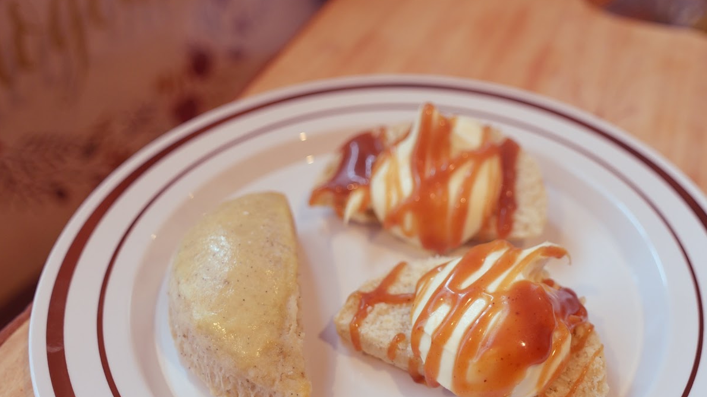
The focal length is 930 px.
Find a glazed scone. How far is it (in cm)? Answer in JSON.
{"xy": [534, 389], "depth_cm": 29.0}
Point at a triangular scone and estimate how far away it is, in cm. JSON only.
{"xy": [397, 351], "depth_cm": 31.0}
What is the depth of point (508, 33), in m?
0.46
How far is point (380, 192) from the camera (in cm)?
35.9
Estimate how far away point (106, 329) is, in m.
0.32
